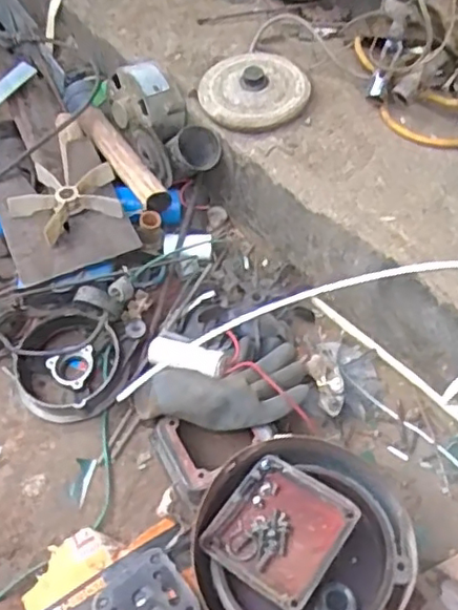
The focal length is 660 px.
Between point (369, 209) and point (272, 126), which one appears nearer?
point (369, 209)

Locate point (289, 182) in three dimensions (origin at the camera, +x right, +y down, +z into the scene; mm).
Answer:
(74, -150, 793)

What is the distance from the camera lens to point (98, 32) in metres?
1.021

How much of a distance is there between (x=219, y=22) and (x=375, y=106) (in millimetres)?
302

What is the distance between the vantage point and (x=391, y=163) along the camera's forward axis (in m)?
0.776

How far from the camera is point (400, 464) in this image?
2.375 ft

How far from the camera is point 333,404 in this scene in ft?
2.406

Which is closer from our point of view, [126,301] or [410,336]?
[410,336]

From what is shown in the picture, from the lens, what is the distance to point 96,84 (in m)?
1.020

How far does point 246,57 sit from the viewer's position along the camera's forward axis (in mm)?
907

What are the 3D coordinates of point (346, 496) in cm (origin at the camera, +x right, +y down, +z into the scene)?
(11.3, 18.4, 63.3)

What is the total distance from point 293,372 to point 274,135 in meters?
0.306

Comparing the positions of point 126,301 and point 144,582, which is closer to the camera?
point 144,582

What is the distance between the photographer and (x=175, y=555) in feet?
2.202

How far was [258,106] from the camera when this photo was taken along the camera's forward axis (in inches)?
33.05

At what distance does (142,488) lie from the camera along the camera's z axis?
0.723 m

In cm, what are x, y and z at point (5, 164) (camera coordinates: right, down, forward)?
(-31.7, -20.1, 94.3)

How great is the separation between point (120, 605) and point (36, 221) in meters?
0.473

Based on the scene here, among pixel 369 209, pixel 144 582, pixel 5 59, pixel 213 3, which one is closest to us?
pixel 144 582

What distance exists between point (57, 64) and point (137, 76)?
0.901 ft

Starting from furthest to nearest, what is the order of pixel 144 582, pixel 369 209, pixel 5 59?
pixel 5 59 → pixel 369 209 → pixel 144 582

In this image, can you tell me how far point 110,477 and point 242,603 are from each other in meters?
0.214

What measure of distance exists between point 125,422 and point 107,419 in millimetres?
21
